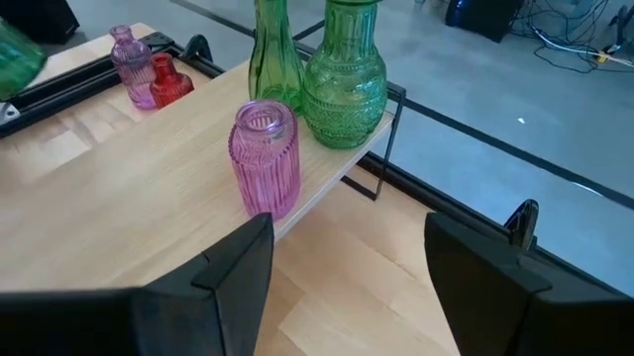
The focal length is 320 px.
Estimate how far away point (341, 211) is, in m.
0.429
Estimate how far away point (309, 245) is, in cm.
39.7
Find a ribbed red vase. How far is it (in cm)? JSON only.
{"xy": [172, 84], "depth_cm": 45.1}
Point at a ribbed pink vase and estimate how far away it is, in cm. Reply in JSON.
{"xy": [263, 137], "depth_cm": 20.5}
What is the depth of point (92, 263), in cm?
22.7
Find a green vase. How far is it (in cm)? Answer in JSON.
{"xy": [344, 94], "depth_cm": 25.0}
